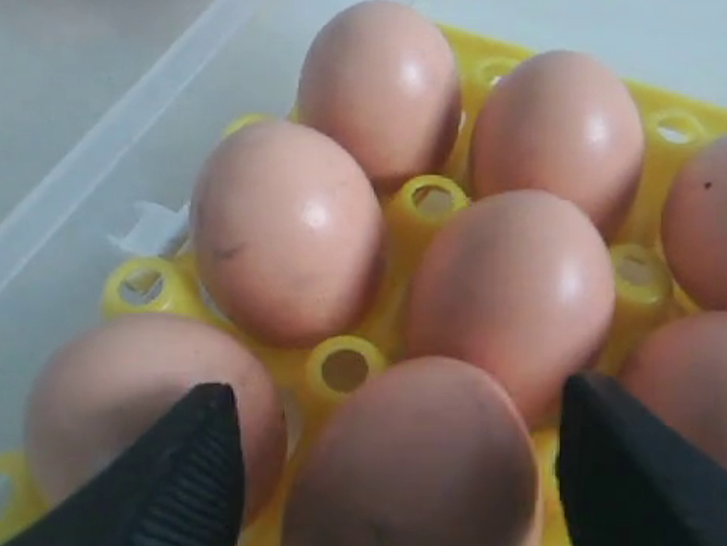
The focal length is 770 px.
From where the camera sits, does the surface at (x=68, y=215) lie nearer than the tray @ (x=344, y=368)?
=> no
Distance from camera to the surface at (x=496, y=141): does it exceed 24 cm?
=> no
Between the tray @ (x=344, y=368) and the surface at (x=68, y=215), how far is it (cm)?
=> Looks like 12 cm.
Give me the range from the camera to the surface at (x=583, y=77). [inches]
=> Roughly 7 in from the viewpoint.
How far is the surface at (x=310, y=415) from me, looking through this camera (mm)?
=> It's roughly 148 mm from the lens.
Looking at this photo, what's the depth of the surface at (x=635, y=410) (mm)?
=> 102 mm.
